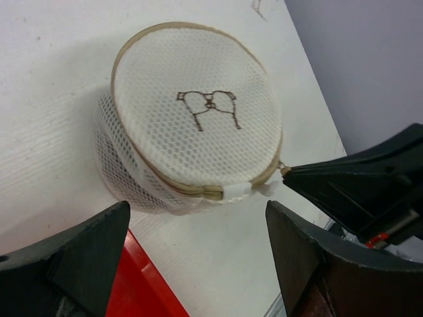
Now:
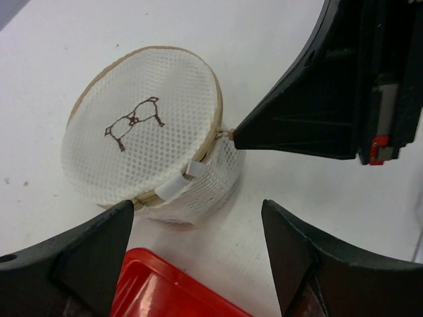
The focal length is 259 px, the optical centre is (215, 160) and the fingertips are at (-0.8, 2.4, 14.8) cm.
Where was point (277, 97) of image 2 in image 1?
[347, 174]
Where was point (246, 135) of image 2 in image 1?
[300, 180]
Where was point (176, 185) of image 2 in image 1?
[240, 193]
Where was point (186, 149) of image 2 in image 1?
[256, 164]
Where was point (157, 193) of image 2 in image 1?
[224, 191]
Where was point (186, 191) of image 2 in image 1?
[238, 200]
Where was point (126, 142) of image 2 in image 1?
[202, 123]
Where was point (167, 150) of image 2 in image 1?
[240, 154]
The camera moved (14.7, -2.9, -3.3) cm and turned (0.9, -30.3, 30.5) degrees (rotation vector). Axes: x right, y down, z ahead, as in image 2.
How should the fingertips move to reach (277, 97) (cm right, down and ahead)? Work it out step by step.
Same point in image 1: (347, 174)
Lens distortion: small
Without the rotation = (347, 174) rotated by (-0.9, 30.3, -30.5) degrees = (587, 25)
Disparity in x = 587 − 277 = 310 px
Pixels from centre = 587 − 215 = 372 px
Depth = (focal length × move right − pixels from centre × move ahead) ÷ disparity = (259 × 14.7 − 372 × (-3.3)) ÷ 310 = (3807.3 − (-1227.6)) ÷ 310 = 5034.9 ÷ 310 = 16.2 cm
Right of the camera = (x − centre x) × depth ÷ focal length = (277 − 215) × 16.2 ÷ 259 = 3.9 cm
Down from the camera = (y − centre y) × depth ÷ focal length = (97 − 160) × 16.2 ÷ 259 = -3.9 cm
From the fingertips = (right, down, depth) − fingertips = (3.9, -3.9, 16.2) − (-0.8, 2.4, 14.8) = (4.7, -6.3, 1.4) cm
Is that point where the fingertips would close? no
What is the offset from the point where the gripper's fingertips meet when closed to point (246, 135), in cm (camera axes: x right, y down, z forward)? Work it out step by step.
Same point in image 1: (300, 180)
Lens distortion: small
Without the rotation = (300, 180) rotated by (-0.9, 30.3, -30.5) degrees = (497, 81)
Disparity in x = 497 − 246 = 251 px
Pixels from centre = 497 − 215 = 282 px
Depth = (focal length × move right − pixels from centre × move ahead) ÷ disparity = (259 × 14.7 − 282 × (-3.3)) ÷ 251 = (3807.3 − (-930.6)) ÷ 251 = 4737.9 ÷ 251 = 18.9 cm
Right of the camera = (x − centre x) × depth ÷ focal length = (246 − 215) × 18.9 ÷ 259 = 2.3 cm
Down from the camera = (y − centre y) × depth ÷ focal length = (135 − 160) × 18.9 ÷ 259 = -1.8 cm
From the fingertips = (right, down, depth) − fingertips = (2.3, -1.8, 18.9) − (-0.8, 2.4, 14.8) = (3.1, -4.2, 4.1) cm
Is that point where the fingertips would close? no
